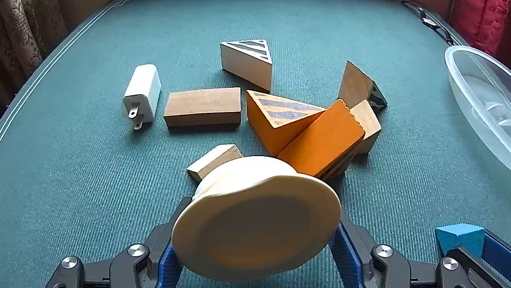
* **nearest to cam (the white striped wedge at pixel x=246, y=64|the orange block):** the orange block
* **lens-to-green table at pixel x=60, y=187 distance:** 15 centimetres
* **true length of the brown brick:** 6 centimetres
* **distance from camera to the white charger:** 17 centimetres
